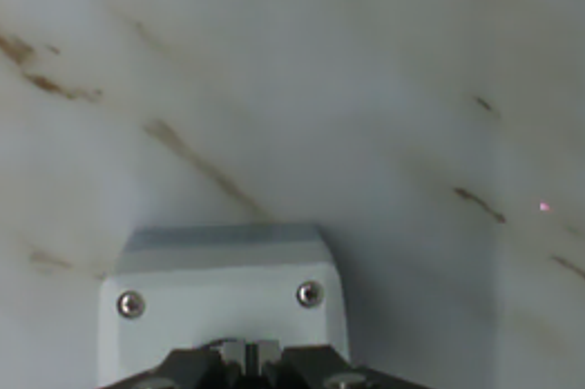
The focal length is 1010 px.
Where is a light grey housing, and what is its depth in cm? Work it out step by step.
Pixel: (217, 291)
Opposite edges: (98, 308), (340, 283)
Apparent size = √((340 - 98)² + (308 - 283)²) = 243 px
Physical size ≈ 6.9 cm
Depth = focal length × physical size / apparent size = 1010 × 6.9 / 243 = 28.7 cm
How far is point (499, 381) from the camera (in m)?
0.360
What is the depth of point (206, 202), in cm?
35.4
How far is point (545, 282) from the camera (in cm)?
36.0
